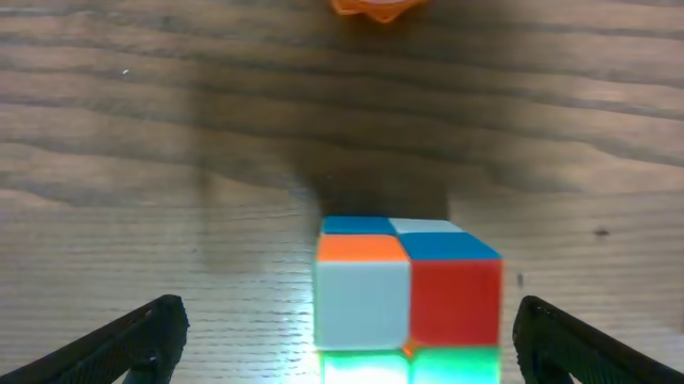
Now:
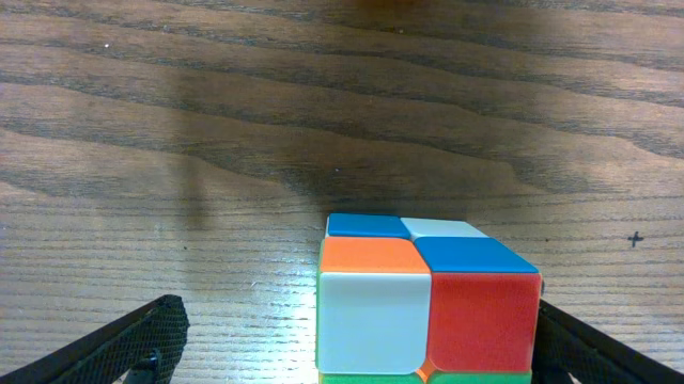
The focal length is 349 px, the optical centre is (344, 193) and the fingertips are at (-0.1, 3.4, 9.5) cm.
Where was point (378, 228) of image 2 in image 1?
[368, 227]
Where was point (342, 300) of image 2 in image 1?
[336, 287]
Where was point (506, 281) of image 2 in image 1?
[474, 266]
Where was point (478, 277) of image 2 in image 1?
[450, 264]
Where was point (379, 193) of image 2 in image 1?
[371, 197]
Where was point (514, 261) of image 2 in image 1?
[483, 250]
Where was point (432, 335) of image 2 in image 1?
[413, 314]
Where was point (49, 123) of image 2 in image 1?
[74, 140]
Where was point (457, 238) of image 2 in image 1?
[437, 233]
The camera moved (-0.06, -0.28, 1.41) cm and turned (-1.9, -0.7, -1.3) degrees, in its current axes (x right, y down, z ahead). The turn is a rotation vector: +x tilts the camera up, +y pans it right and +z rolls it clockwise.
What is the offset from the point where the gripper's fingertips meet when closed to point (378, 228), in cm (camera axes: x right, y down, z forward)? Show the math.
Match in image 1: (368, 227)
Lens distortion: small
Without the rotation = (368, 227) rotated by (1.9, 0.7, 1.3) degrees = (372, 216)
Shift in y = 216 - 228 = -12 px
Pixels from centre = 216 - 193 = 23 px
Depth = (focal length · move down - pixels from centre · move ahead) / shift = (349 · (-0.28) - 23 · 1.41) / (-12) = (-97.72 - 32.43) / (-12) = -130.15 / (-12) = 10.8 cm
Right of the camera = (x - centre x) · depth / focal length = (378 - 344) · 10.8 / 349 = 1.1 cm
Down from the camera = (y - centre y) · depth / focal length = (228 - 193) · 10.8 / 349 = 1.1 cm
From the fingertips = (right, down, depth) - fingertips = (1.1, 1.1, 10.8) - (-0.1, 3.4, 9.5) = (1.2, -2.3, 1.3) cm
Between the fingers? no
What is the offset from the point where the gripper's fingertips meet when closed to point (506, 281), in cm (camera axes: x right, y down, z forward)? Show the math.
Match in image 1: (474, 266)
Lens distortion: small
Without the rotation = (474, 266) rotated by (1.9, 0.7, 1.3) degrees = (476, 257)
Shift in x = 476 - 506 = -30 px
Pixels from centre = 476 - 344 = 132 px
Depth = (focal length · move right - pixels from centre · move ahead) / shift = (349 · (-0.06) - 132 · 1.41) / (-30) = (-20.94 - 186.12) / (-30) = -207.06 / (-30) = 6.9 cm
Right of the camera = (x - centre x) · depth / focal length = (506 - 344) · 6.9 / 349 = 3.2 cm
Down from the camera = (y - centre y) · depth / focal length = (281 - 193) · 6.9 / 349 = 1.7 cm
From the fingertips = (right, down, depth) - fingertips = (3.2, 1.7, 6.9) - (-0.1, 3.4, 9.5) = (3.3, -1.7, -2.6) cm
Between the fingers? no
